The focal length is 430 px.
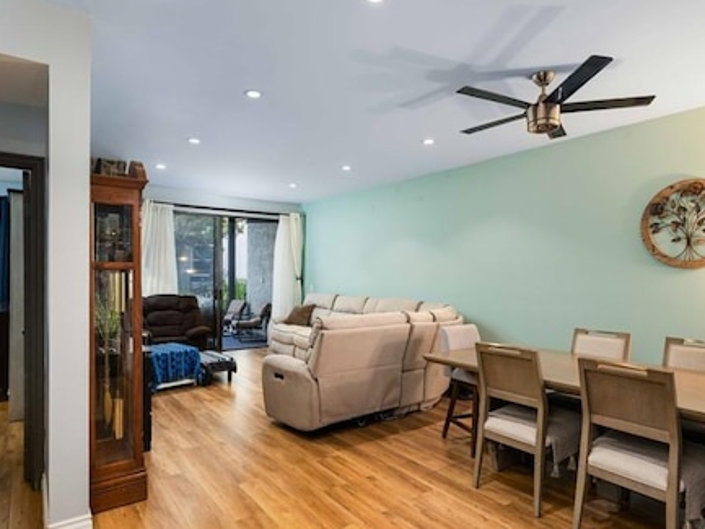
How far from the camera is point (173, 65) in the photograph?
289cm

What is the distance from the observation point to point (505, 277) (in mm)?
4756

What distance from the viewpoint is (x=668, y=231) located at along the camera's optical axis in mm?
3492

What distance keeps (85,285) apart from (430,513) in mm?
2272

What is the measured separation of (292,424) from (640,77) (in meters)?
3.64

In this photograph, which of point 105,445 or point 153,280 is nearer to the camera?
point 105,445

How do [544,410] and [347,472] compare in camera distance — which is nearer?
[544,410]

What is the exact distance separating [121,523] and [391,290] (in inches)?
180

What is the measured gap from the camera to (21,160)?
2.73 meters

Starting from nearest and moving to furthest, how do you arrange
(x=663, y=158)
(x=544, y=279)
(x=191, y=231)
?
1. (x=663, y=158)
2. (x=544, y=279)
3. (x=191, y=231)

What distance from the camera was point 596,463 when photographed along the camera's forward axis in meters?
2.16

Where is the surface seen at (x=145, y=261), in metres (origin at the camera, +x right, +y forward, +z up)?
(-3.22, 6.91, 0.04)

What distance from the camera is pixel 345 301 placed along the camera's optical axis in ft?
22.6

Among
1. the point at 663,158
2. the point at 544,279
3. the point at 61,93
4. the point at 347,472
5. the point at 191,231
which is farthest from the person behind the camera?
the point at 191,231

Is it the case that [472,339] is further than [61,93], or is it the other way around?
[472,339]

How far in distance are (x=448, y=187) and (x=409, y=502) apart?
12.8 ft

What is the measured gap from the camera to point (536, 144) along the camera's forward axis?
4379 millimetres

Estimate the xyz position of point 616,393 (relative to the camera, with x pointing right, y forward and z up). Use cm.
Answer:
(134, 210, -65)

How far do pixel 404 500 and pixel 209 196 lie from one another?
20.2 feet

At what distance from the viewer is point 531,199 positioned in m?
4.52

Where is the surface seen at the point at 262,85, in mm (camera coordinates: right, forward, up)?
(-634, 3166, 1279)

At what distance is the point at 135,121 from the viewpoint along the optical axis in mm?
3964

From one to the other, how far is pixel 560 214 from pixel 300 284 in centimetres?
518
